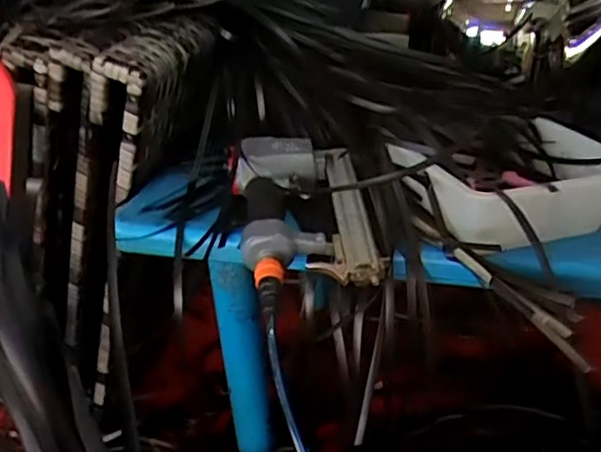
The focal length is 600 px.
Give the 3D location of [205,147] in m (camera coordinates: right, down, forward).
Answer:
(-0.130, -0.108, 0.817)

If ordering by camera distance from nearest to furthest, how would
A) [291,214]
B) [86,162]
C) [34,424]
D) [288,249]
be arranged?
[34,424], [288,249], [291,214], [86,162]

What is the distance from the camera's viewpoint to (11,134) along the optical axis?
789 mm

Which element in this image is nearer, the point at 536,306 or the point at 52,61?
the point at 536,306

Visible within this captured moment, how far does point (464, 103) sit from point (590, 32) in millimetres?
245

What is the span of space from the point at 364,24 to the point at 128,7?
960mm

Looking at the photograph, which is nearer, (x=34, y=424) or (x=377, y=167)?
(x=34, y=424)

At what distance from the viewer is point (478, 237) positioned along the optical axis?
617mm

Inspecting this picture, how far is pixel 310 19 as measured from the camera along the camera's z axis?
0.847 metres

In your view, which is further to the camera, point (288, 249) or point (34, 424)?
point (288, 249)

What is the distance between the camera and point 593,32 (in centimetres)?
83.6

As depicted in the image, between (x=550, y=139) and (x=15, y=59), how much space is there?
2.161 feet

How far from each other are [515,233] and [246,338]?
1.321 ft

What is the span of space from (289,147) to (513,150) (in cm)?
27.6

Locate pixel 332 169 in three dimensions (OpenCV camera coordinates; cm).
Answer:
(3.8, -6.8, 71.7)

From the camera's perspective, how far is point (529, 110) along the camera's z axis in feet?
2.424

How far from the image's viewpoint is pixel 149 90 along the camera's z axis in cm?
68.8

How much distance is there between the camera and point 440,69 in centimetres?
78.7

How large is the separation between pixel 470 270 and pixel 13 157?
612 mm

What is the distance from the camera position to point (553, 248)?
2.011ft

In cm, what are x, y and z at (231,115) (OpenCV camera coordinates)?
(-9.6, -15.3, 82.6)

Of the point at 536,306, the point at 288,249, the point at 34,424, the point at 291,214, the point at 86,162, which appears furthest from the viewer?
the point at 86,162

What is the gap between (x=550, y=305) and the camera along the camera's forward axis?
521mm
